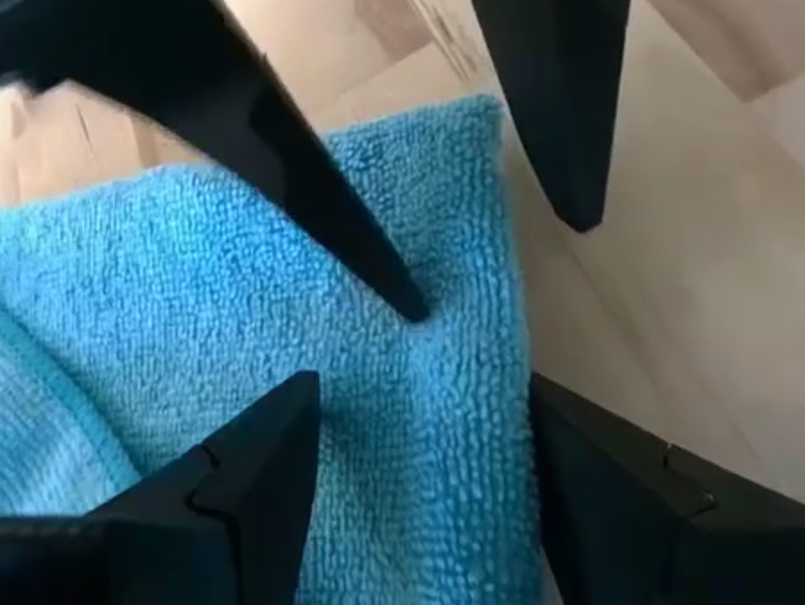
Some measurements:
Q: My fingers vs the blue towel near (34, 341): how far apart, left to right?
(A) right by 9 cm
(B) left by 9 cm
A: B
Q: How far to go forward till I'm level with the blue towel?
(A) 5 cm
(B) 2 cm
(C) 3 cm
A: C
